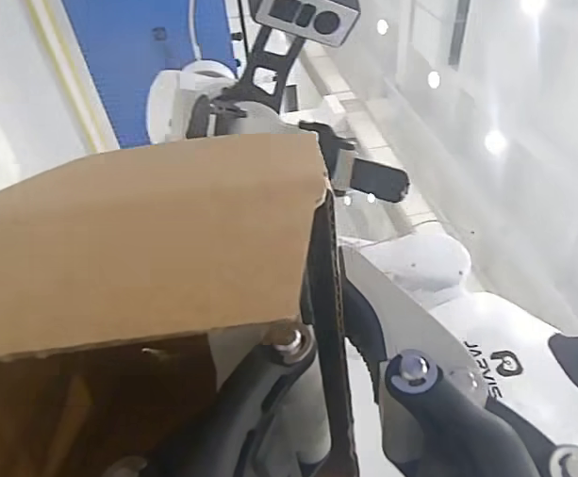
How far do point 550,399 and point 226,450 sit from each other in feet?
1.521

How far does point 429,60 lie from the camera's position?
5.721 metres

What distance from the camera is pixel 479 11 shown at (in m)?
4.734

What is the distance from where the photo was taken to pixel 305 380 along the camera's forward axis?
0.092 meters

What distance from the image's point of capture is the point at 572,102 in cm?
408.4

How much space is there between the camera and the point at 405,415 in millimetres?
82

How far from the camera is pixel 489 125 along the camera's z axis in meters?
5.162

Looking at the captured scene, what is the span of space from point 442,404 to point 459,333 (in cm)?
44.6

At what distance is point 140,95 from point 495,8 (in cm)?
377.4

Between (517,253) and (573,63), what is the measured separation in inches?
89.71

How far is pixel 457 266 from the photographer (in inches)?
25.14

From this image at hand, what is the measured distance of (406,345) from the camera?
95 millimetres

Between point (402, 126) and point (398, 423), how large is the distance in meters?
6.818

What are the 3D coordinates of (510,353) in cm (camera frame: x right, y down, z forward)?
(23.7, 12.5, 45.2)

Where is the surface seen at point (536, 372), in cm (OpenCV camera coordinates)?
(26.2, 14.4, 44.0)

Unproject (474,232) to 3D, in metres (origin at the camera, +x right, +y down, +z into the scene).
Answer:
(2.470, -0.086, 5.755)

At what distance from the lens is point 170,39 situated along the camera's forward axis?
289.9 cm

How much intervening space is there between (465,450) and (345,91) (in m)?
7.469
